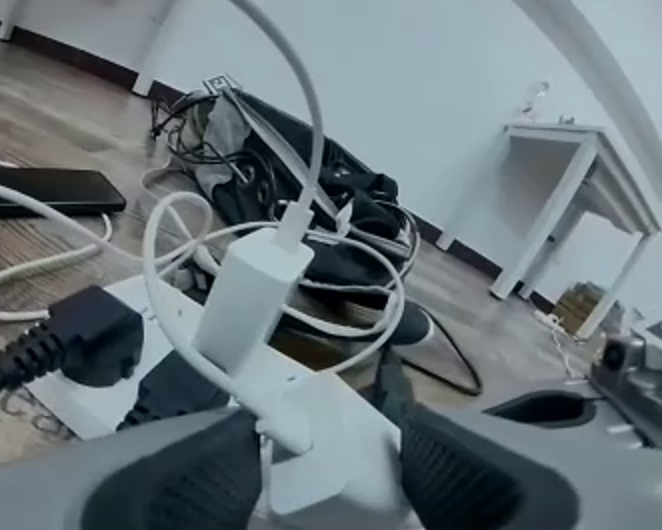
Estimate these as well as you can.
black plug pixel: (79, 341)
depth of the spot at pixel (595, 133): 85.7 centimeters.
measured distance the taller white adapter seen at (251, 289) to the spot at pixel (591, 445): 17.7 centimeters.
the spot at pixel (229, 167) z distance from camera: 38.2 centimeters.
